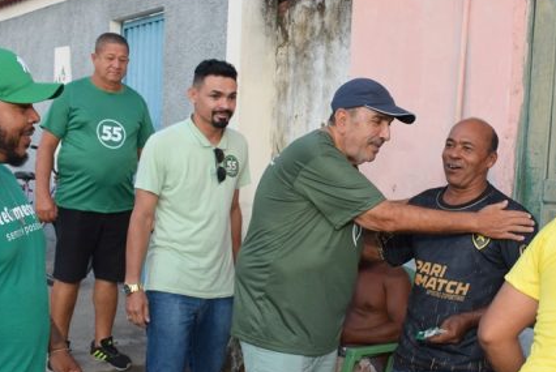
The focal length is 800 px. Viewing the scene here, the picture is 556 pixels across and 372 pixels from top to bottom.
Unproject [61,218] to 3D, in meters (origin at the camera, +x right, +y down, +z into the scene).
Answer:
(-1.41, 0.22, 5.38)

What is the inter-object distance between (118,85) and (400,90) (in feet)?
6.17

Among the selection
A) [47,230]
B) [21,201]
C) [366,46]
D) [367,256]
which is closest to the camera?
[21,201]

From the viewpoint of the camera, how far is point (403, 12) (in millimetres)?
4909

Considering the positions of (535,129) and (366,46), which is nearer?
(535,129)

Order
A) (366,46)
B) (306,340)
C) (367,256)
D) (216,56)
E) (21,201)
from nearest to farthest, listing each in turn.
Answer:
1. (21,201)
2. (306,340)
3. (367,256)
4. (366,46)
5. (216,56)

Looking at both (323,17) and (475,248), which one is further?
(323,17)

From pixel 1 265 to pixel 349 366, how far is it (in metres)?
2.03

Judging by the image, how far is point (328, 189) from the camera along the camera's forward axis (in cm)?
309

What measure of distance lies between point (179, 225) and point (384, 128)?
4.21ft

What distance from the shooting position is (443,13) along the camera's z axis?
4640 mm

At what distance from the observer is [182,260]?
3995 mm

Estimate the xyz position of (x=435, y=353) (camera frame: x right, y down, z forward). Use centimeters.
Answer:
(65, 69, 325)

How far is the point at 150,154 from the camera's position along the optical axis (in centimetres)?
400

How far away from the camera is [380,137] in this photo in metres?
3.28

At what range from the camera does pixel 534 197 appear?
4189mm

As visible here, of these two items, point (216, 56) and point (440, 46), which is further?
point (216, 56)

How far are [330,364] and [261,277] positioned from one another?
513 millimetres

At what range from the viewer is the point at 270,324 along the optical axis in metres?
3.20

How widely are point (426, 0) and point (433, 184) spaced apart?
1.11 m

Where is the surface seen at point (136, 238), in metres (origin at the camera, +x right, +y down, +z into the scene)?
(-0.69, 0.26, 3.99)

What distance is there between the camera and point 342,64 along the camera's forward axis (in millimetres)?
5395

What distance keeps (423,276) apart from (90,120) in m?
2.77
